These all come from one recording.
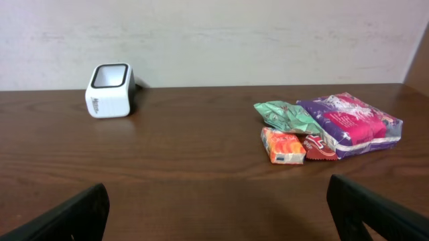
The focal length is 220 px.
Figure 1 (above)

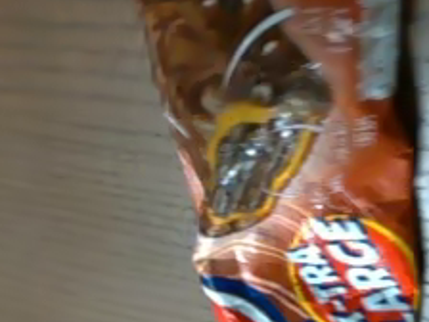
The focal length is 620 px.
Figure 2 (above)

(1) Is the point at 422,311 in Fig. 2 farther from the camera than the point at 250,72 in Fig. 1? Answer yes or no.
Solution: No.
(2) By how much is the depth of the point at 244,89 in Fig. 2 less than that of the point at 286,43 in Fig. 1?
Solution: 462 millimeters.
